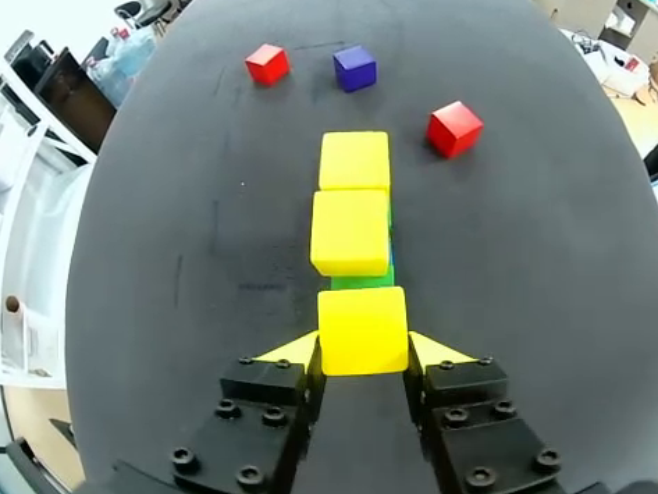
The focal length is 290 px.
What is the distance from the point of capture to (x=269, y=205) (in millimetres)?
229

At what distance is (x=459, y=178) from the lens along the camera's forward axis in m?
0.213

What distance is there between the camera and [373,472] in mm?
161

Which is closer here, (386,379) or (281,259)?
(386,379)

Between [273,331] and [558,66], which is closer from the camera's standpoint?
[273,331]

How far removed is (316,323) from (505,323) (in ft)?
0.440

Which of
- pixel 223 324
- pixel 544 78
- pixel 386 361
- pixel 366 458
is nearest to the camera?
pixel 386 361

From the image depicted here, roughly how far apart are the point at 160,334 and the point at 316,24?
392mm

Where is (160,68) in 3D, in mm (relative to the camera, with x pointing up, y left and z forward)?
(256, 264, 327)

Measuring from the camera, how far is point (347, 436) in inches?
6.77

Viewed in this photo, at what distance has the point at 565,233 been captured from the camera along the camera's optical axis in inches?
7.31

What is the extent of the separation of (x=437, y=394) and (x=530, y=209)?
197 mm

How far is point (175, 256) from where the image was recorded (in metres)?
0.229

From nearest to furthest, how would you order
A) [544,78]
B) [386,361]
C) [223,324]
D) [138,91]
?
[386,361], [223,324], [544,78], [138,91]

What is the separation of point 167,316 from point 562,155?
1.269ft

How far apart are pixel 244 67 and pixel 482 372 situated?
0.362 metres

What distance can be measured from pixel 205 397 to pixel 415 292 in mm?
178

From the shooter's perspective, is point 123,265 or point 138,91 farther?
point 138,91

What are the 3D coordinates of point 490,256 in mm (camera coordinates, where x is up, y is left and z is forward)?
(-9, -118, 192)

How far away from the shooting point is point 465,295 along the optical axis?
18.8 cm

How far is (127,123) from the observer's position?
0.298 meters

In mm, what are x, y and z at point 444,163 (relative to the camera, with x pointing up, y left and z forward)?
(68, -93, 219)

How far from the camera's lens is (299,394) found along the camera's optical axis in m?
0.078
